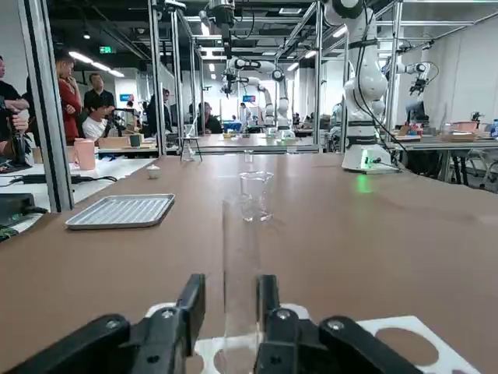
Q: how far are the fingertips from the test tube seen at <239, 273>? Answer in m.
0.031 m, roughly.
